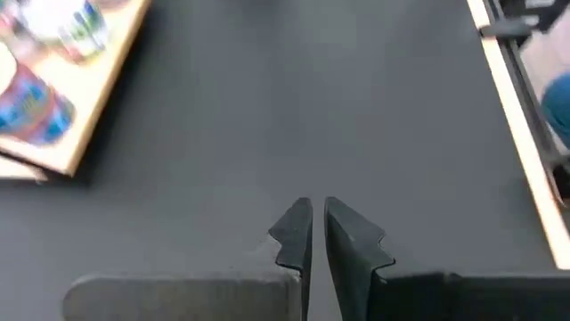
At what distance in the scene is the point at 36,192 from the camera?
1.202 ft

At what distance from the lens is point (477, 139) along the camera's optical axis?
12.83 inches

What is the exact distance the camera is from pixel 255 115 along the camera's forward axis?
380 millimetres

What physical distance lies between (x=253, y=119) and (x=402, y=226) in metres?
0.219

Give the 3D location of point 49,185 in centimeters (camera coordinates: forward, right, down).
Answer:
(36.9, -30.7, 2.8)

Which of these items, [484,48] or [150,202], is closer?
[150,202]

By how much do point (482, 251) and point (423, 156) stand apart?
0.111 meters

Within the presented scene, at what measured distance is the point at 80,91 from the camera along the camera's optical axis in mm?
373

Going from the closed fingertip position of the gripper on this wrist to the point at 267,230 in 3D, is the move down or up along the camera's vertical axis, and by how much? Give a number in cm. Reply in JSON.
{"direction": "down", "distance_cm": 5.3}

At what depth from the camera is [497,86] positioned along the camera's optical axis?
0.355 meters

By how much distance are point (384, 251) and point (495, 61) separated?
42.3cm

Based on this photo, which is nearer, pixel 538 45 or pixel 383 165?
pixel 383 165

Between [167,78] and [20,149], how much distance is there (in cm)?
19.8

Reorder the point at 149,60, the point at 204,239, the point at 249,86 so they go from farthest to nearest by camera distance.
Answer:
the point at 149,60 → the point at 249,86 → the point at 204,239

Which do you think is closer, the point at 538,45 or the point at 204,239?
the point at 204,239

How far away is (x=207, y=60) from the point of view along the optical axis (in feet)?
1.437

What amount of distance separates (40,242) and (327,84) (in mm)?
399

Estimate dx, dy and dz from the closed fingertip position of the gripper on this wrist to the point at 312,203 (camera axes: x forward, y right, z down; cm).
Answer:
(20.5, 1.7, 2.5)

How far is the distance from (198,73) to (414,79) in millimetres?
304

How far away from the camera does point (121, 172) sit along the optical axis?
36.5cm

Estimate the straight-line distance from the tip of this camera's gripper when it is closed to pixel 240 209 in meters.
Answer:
0.224

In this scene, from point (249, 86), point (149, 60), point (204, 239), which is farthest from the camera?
point (149, 60)

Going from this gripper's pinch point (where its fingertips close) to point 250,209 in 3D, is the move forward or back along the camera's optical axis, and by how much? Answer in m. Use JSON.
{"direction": "forward", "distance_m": 0.212}

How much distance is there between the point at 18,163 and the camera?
33.2 centimetres

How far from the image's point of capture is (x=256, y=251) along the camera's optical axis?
0.066 meters

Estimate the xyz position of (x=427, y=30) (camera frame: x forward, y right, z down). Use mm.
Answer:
(409, 201, -189)

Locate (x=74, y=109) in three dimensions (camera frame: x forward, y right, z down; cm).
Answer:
(35.3, -26.3, -6.6)
